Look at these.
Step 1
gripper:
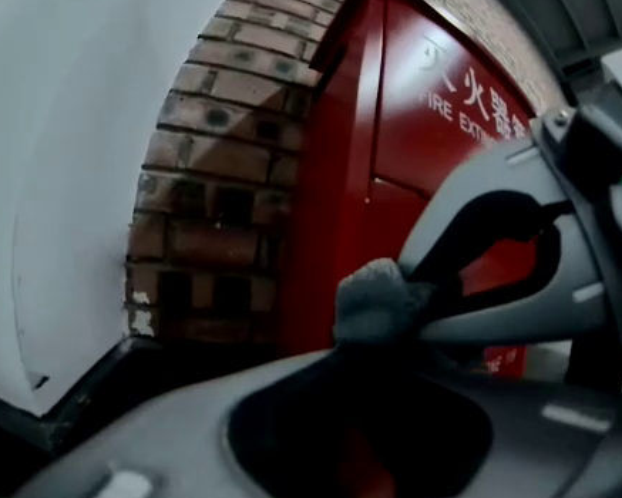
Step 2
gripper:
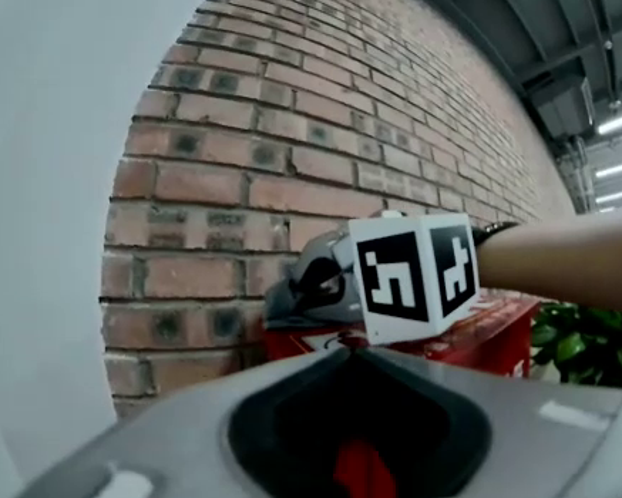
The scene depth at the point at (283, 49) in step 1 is 29.1 cm.
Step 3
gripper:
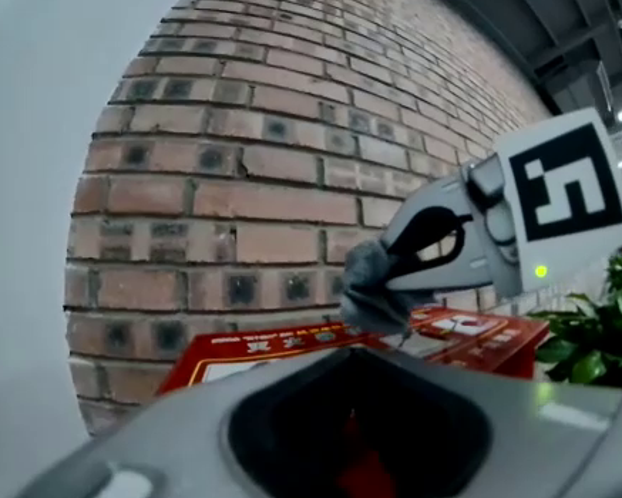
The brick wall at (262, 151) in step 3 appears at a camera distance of 29.7 cm.
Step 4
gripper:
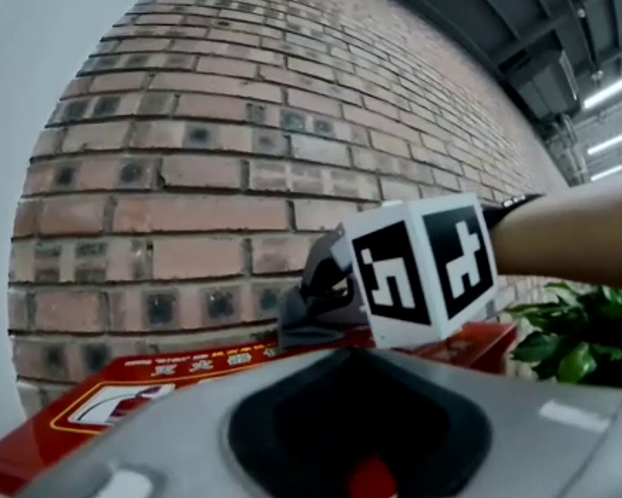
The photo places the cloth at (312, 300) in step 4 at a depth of 22.8 cm.
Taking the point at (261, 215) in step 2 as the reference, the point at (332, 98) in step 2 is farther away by 7.1 cm.
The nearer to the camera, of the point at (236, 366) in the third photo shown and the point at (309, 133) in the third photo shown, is the point at (236, 366) in the third photo shown.
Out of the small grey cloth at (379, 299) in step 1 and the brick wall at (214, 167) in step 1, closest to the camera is the small grey cloth.
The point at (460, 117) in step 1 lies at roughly 14.6 cm from the camera.
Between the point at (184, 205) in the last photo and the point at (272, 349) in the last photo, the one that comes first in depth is the point at (272, 349) in the last photo.
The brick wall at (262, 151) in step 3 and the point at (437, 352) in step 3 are 32.6 cm apart.
